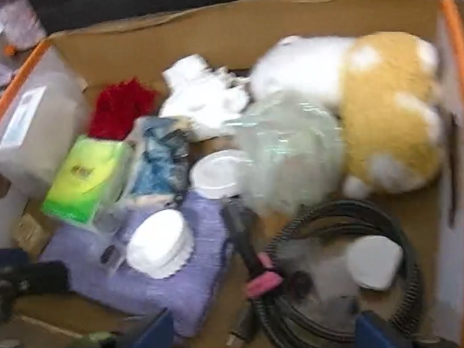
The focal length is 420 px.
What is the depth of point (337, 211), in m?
0.230
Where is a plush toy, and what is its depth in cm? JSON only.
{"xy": [379, 79], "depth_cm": 22.3}
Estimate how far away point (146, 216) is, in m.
0.269
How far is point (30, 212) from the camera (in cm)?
30.9
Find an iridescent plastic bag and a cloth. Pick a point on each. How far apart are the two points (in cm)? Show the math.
Iridescent plastic bag: at (291, 138), depth: about 21.2 cm
Cloth: at (189, 292), depth: about 23.2 cm
Offset across the image: about 9.9 cm
Depth offset = 23.2 - 21.2 = 2.0 cm
Straight-line distance = sqrt(offset across the image^2 + depth offset^2) = sqrt(9.9^2 + 2.0^2) = 10.1 cm
